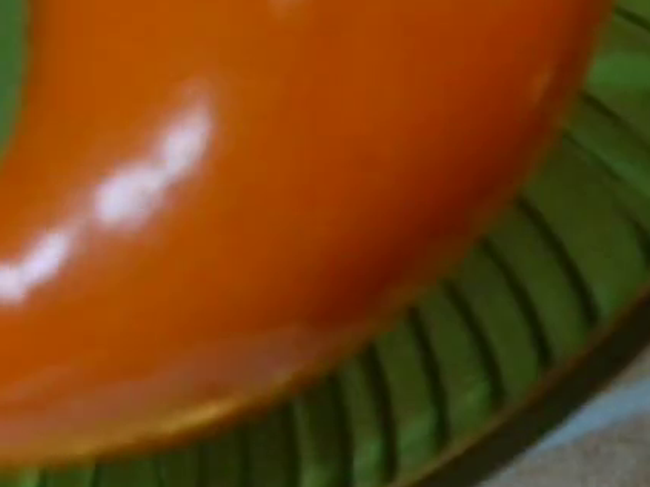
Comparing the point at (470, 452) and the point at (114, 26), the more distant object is the point at (470, 452).
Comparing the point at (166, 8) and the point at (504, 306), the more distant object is the point at (504, 306).
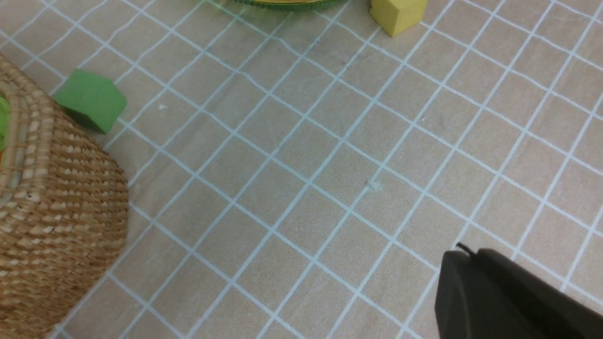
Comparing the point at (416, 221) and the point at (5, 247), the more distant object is the point at (416, 221).
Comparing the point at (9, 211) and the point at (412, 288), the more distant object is the point at (412, 288).
